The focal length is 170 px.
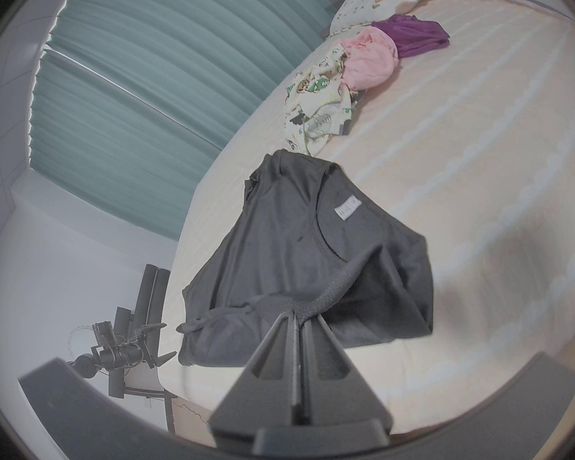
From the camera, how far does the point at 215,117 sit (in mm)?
1308

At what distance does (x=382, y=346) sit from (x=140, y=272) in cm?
264.4

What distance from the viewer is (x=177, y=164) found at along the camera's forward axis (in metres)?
1.58

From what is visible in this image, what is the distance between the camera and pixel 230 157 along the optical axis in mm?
877

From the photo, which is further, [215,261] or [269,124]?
[269,124]

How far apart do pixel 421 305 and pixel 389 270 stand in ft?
0.13

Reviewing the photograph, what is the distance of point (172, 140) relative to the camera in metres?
1.37

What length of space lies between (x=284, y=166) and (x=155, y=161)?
1.88 metres

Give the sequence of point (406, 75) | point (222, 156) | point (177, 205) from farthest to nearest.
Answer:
1. point (177, 205)
2. point (222, 156)
3. point (406, 75)

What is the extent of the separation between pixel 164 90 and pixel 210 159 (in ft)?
2.56

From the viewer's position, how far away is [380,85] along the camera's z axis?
0.25 meters

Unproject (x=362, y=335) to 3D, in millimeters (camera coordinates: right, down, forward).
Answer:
(69, 99, 141)

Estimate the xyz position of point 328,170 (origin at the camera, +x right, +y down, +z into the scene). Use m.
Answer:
(0.064, -0.092, 0.259)

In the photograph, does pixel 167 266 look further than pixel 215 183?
Yes

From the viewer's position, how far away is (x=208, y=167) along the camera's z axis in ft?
5.55

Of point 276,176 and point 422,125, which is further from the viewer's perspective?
point 276,176

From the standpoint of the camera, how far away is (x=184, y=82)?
101.0 centimetres

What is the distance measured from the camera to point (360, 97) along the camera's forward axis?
25.5cm

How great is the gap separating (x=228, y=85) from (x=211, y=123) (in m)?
0.37

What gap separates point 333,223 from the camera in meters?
0.22

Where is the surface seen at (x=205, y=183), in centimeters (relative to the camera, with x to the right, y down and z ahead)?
(-57.8, -32.1, 114.0)

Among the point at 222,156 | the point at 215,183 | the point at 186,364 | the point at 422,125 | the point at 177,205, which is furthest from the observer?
the point at 177,205

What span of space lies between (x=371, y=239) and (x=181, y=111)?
176.5 centimetres
